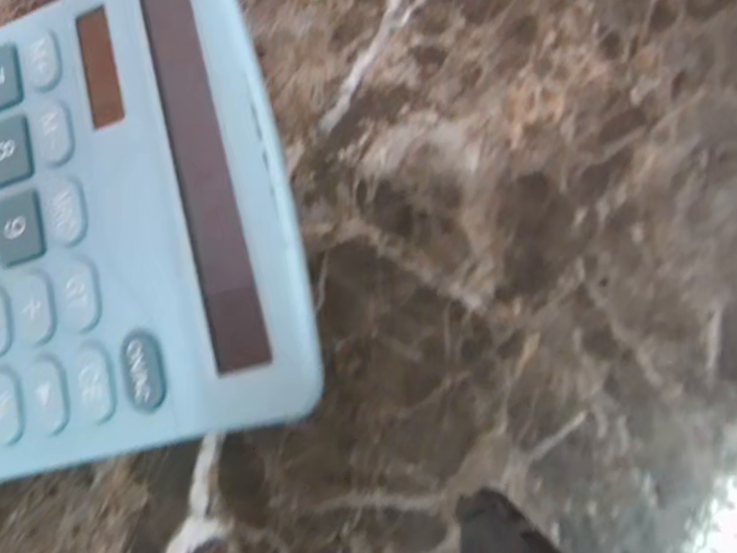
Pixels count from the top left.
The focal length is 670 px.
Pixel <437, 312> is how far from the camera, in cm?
18.9 cm.
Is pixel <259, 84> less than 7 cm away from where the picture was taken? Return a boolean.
False
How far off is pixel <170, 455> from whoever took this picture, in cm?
18.7 cm.
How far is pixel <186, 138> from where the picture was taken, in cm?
15.3 cm.
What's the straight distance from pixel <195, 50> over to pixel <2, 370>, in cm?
9.5 cm.
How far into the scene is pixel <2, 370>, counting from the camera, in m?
0.167 m.
